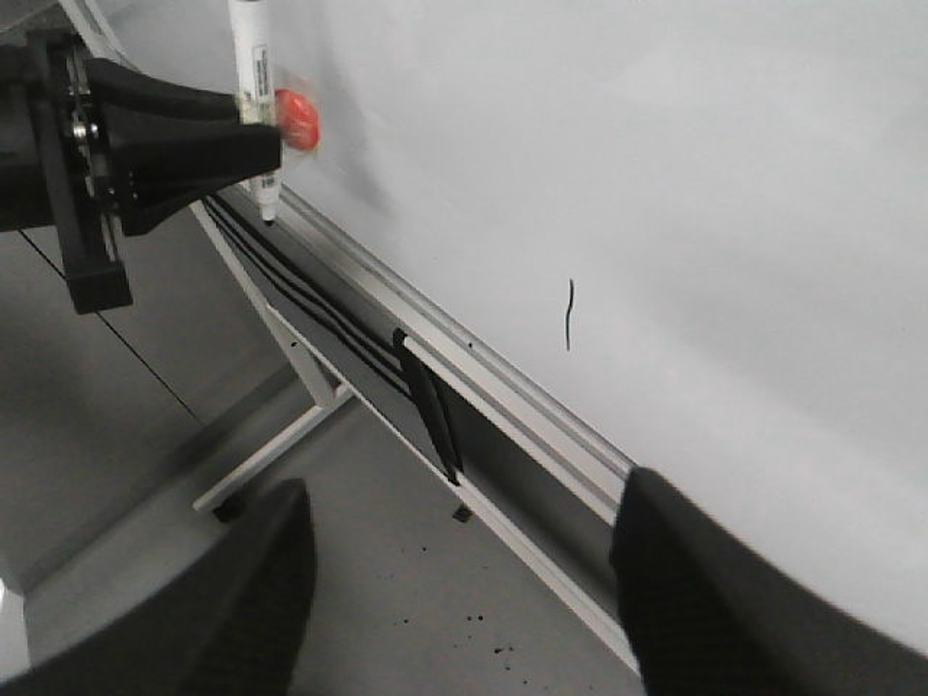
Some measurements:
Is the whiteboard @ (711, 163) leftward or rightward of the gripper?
Right.
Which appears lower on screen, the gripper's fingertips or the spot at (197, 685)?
The spot at (197, 685).
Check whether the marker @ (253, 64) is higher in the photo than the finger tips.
Yes.
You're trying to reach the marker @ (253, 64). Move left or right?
Left.
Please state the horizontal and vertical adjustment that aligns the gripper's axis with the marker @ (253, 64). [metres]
0.084 meters to the left / 0.071 meters up.
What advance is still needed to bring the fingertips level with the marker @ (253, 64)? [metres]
0.206 meters.
